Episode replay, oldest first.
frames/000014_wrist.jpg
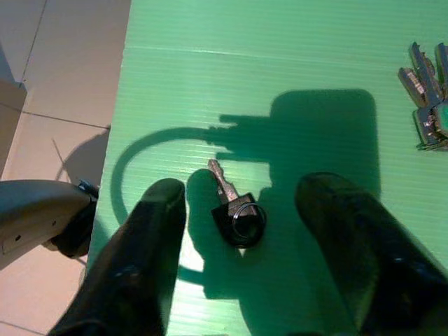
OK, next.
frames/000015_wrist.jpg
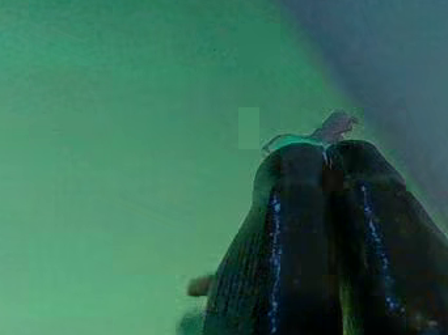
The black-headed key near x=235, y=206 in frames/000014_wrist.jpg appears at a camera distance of 5.0 inches.
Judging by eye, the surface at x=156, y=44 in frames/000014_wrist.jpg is 5.8 inches from the camera.
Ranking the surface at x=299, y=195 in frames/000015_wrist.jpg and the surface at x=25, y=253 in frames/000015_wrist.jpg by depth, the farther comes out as the surface at x=25, y=253 in frames/000015_wrist.jpg.
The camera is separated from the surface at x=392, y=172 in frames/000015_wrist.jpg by 3.5 inches.
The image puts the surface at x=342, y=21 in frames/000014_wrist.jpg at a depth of 5.5 inches.
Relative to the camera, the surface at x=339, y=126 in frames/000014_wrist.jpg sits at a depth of 5.3 inches.
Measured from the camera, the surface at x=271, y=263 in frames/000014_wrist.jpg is 5.0 inches away.
